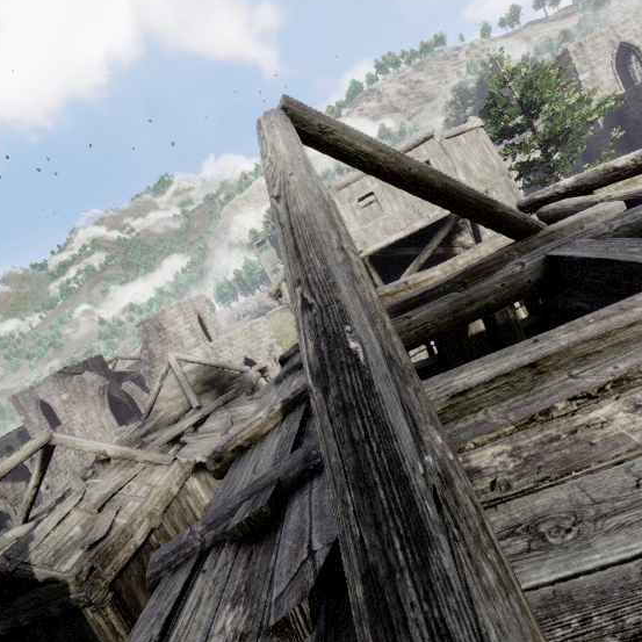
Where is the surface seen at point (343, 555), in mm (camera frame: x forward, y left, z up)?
(1105, -62, -668)

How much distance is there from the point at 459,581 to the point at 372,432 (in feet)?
1.36

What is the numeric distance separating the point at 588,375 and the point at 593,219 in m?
4.77

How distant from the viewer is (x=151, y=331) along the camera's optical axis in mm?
31484

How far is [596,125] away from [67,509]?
120 feet

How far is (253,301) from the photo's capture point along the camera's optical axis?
2872 inches

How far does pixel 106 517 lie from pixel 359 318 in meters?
13.4

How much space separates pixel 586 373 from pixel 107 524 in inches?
523

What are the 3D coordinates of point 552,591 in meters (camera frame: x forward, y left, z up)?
(1.36, -0.79, -0.93)

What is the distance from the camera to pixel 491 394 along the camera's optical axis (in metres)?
2.50

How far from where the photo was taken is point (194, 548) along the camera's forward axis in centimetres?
309

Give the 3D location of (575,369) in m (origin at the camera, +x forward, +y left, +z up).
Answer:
(2.35, -1.55, -0.29)

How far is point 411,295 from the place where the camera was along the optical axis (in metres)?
6.36

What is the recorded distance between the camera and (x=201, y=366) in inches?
920

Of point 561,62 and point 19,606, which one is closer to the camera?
point 19,606

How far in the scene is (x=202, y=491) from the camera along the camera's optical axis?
47.8 feet

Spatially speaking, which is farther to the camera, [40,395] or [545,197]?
[40,395]

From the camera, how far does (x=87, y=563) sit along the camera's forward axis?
10176 mm

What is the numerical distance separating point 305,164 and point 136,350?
3093 inches

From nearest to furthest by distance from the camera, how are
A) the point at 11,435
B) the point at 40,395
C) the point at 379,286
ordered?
the point at 379,286 → the point at 40,395 → the point at 11,435

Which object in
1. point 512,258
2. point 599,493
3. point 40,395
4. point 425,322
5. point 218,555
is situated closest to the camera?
point 599,493

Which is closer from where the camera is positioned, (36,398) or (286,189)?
(286,189)

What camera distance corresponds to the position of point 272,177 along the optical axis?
9.86ft
